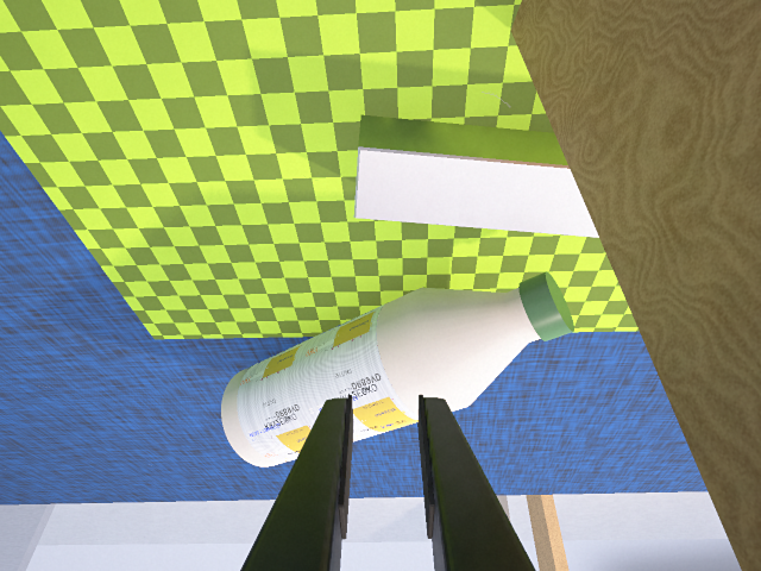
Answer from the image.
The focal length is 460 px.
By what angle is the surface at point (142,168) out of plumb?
90°.

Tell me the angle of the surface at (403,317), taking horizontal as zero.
89°.

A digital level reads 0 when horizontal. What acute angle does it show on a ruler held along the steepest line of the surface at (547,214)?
0°.

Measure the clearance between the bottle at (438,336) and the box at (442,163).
2.2 centimeters.

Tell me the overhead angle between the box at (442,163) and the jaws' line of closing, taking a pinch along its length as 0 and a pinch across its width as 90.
6°.

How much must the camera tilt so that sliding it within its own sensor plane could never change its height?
49°.

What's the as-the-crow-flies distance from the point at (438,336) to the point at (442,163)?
8.2 centimeters.

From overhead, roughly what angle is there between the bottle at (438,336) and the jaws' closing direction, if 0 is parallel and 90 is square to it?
37°.

